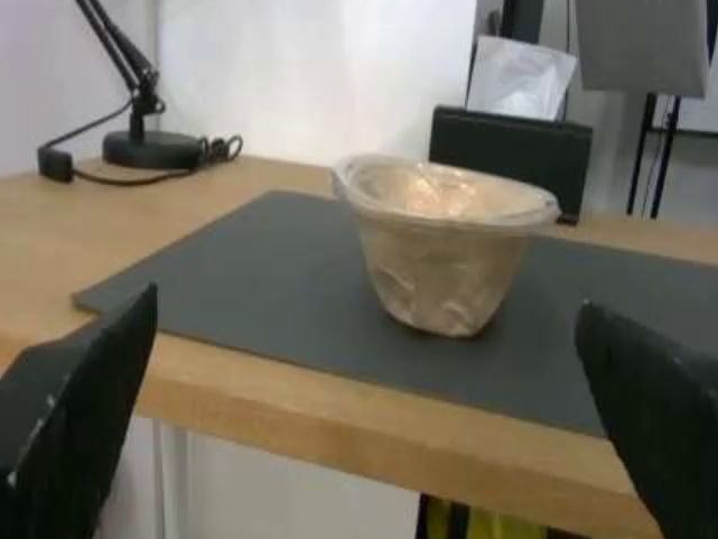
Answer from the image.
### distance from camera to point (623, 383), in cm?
11.1 centimeters

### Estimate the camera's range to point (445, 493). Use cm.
25.8 centimeters

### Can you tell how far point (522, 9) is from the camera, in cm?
96.0 centimeters

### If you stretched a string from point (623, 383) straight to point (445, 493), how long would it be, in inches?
6.3 inches

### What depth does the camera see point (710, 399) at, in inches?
3.5 inches

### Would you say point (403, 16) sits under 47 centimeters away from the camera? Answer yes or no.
no

